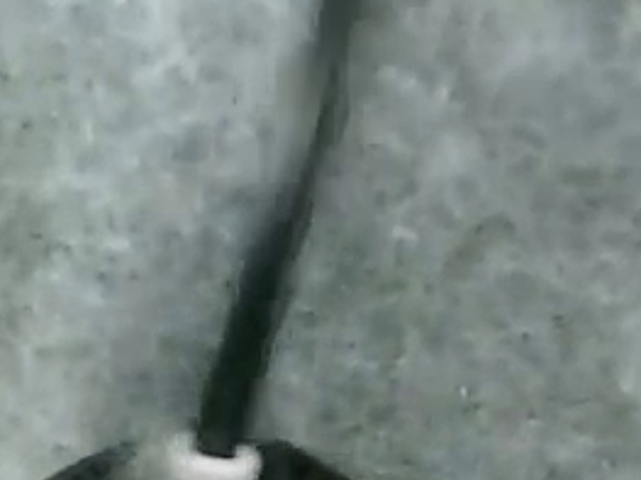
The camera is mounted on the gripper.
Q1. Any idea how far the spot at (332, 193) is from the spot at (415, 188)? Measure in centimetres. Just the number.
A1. 1.0

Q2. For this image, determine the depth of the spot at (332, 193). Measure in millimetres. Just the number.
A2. 129

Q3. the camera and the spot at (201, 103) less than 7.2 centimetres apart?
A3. No.

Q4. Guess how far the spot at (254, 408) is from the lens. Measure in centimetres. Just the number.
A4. 13.5

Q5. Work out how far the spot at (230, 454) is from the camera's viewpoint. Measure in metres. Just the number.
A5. 0.132

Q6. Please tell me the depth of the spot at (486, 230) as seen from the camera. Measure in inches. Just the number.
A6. 5.2

